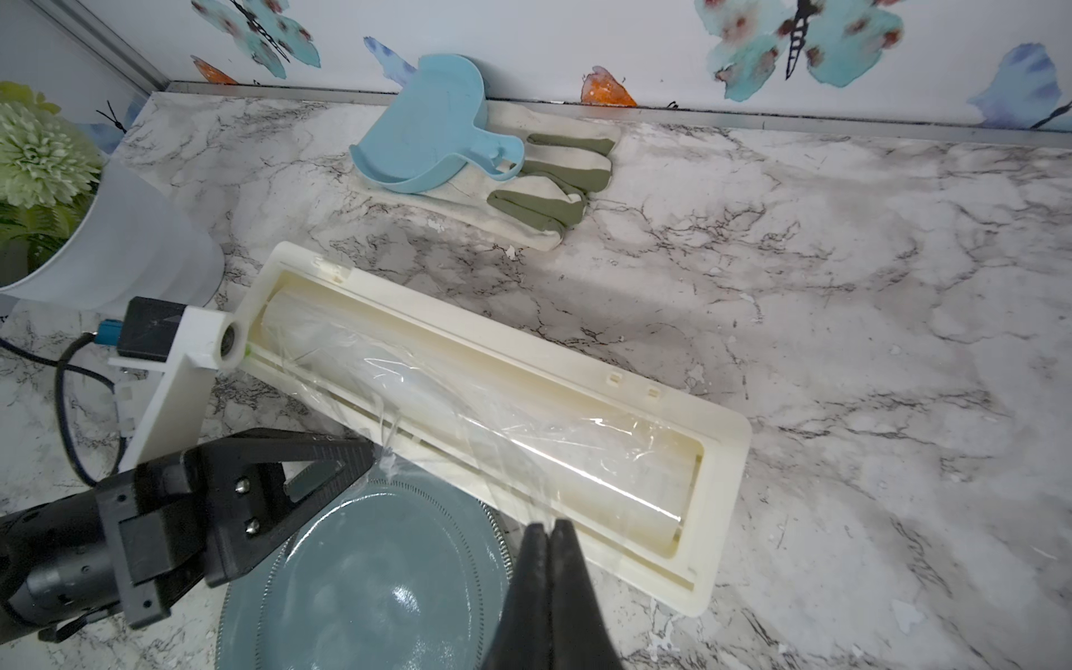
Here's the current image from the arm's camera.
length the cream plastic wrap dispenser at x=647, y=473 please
About 31.1 centimeters.
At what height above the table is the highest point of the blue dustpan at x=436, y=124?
About 4.1 centimeters.
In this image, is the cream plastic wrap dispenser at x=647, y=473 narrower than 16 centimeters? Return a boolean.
True
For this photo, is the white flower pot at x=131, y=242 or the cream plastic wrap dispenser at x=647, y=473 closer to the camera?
The cream plastic wrap dispenser.
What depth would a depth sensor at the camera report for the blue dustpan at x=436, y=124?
About 38.3 centimeters.
